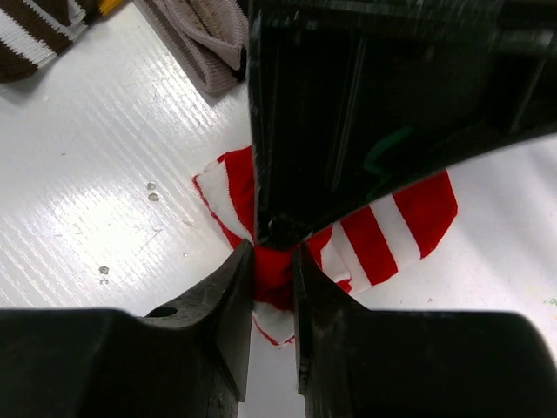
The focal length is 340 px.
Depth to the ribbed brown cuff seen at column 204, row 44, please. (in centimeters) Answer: Approximately 14.7 cm.
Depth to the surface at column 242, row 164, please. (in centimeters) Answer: Approximately 12.9 cm.
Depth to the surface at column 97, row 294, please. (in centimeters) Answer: Approximately 14.9 cm.
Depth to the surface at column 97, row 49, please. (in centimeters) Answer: Approximately 15.6 cm.
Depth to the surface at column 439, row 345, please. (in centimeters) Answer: Approximately 3.2 cm.
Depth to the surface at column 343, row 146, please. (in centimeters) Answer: Approximately 9.4 cm.
